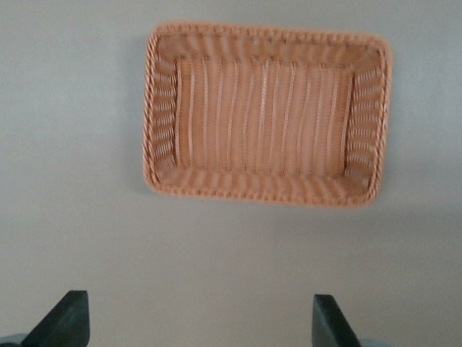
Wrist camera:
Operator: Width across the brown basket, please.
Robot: 24.5 centimetres
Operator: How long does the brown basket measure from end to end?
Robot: 34.4 centimetres
